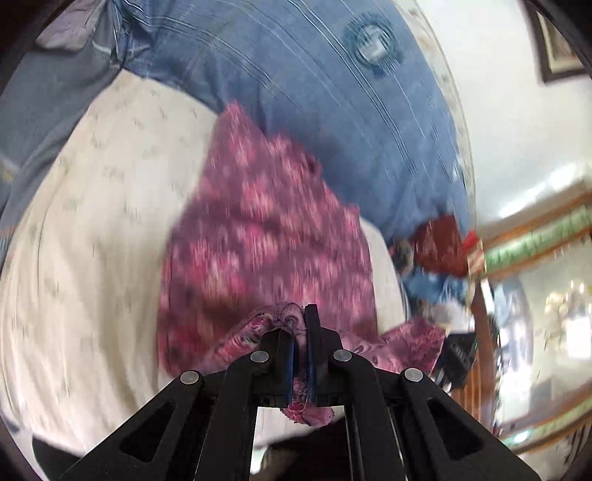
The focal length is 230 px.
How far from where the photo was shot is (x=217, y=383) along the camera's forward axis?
0.228 ft

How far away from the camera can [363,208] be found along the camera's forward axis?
657 millimetres

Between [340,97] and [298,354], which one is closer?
[298,354]

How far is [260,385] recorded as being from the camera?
0.234 ft

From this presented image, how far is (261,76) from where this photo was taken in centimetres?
29.1

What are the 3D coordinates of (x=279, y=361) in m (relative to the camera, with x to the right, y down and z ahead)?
(-0.007, 0.045, 0.084)

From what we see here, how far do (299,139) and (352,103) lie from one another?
0.484ft

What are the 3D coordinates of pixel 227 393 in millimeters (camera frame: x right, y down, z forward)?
(-22, 47, 61)

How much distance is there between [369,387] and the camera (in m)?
0.06

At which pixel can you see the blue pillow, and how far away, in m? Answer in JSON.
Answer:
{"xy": [314, 104], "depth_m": 0.370}

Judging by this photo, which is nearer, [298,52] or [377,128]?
[298,52]

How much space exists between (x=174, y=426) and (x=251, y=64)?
1.353 feet

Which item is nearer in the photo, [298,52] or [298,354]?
[298,354]

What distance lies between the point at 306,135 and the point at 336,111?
3.30 inches

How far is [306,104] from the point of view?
0.36 metres

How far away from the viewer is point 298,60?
29.6cm

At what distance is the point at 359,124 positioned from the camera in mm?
447

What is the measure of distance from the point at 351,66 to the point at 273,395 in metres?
0.52

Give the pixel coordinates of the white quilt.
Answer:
(92,229)
